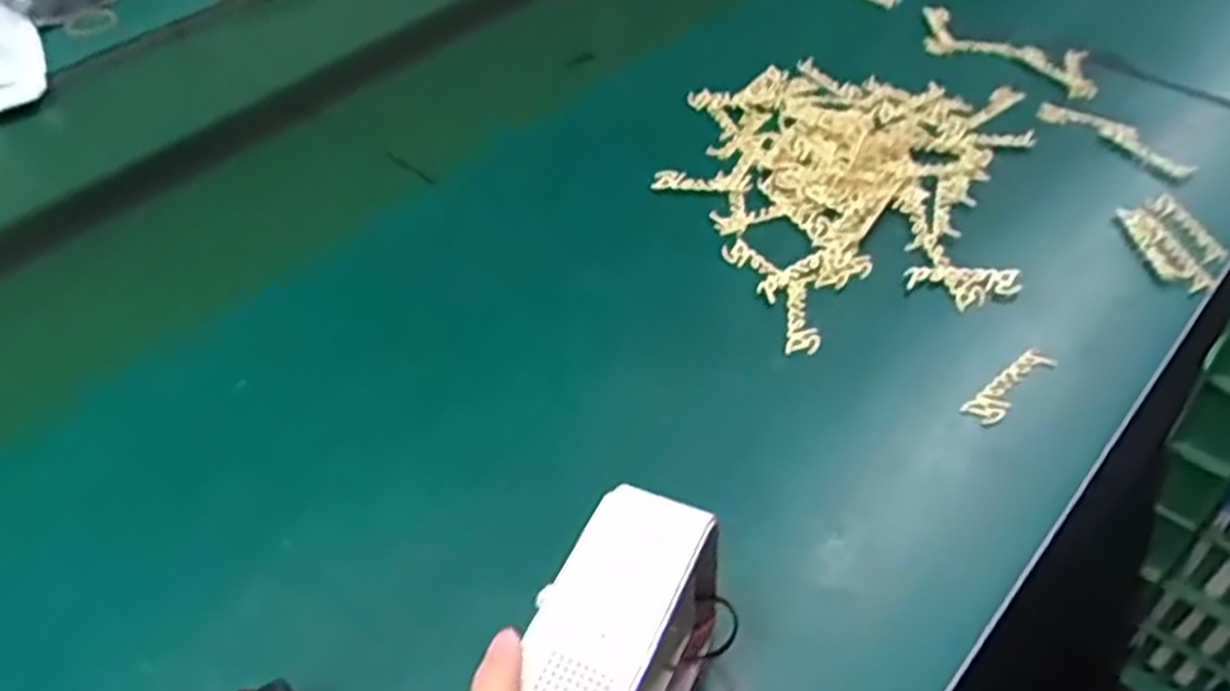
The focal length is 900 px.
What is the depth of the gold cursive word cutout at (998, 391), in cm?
48.5
